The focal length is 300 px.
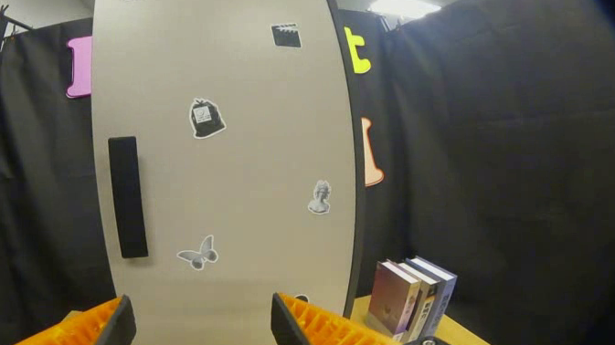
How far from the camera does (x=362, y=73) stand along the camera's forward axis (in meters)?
1.283

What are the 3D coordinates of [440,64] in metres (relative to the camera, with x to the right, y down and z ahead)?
(0.619, -0.510, 1.135)

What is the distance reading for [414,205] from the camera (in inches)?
50.10

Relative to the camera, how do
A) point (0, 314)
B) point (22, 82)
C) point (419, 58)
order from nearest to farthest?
point (0, 314), point (22, 82), point (419, 58)

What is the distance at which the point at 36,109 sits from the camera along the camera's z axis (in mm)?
755

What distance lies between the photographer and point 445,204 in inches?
45.32

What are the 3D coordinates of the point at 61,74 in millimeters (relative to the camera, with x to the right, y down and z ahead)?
(-920, -466, 819)

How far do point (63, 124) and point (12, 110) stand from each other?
0.817 feet

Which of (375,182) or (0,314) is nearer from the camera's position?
(0,314)

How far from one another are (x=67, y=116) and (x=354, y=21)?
1.375 m

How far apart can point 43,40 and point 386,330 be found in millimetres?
1758

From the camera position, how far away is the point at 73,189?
2.580ft

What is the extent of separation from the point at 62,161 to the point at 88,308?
642 millimetres

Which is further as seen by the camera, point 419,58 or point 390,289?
point 419,58

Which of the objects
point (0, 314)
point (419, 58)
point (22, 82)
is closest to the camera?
point (0, 314)

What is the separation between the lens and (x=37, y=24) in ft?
3.807

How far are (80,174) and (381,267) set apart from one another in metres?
1.023

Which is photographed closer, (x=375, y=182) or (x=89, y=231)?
(x=89, y=231)

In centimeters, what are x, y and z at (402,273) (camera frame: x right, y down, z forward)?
(25.7, 28.0, 69.6)

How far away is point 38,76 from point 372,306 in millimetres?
1518

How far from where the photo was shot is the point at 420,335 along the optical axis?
0.608 m

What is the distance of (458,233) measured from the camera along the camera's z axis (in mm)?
1084

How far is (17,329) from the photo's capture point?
54.1 centimetres
